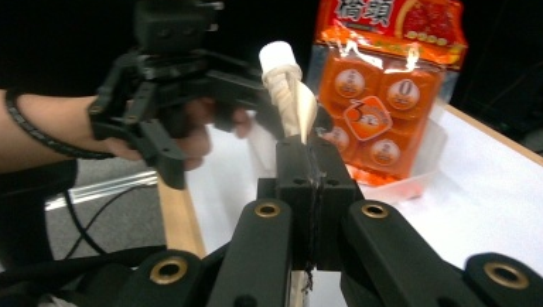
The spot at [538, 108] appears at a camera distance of 1523 millimetres.
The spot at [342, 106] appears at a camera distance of 413 millimetres.
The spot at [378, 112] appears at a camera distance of 400 millimetres.
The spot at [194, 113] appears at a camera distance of 256 millimetres.
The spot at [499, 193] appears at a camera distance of 418 millimetres.
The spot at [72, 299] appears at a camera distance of 350 millimetres.
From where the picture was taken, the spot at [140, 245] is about 1150 millimetres away.
